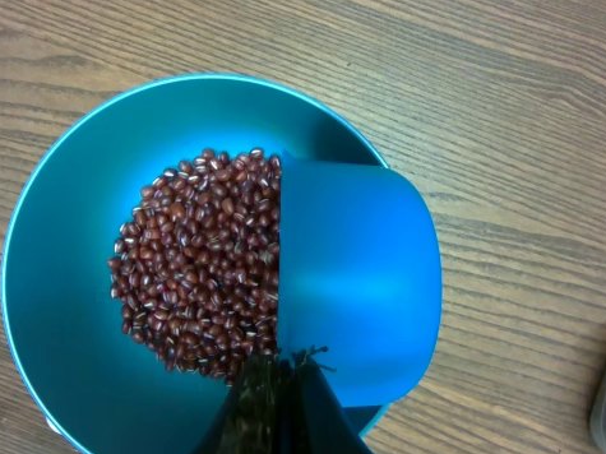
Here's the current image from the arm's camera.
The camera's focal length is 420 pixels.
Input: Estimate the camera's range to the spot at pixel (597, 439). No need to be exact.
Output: ~26 cm
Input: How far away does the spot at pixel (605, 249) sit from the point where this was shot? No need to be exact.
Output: ~27 cm
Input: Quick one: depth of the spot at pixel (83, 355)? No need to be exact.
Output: ~19 cm
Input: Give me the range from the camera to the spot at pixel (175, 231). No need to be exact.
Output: ~22 cm
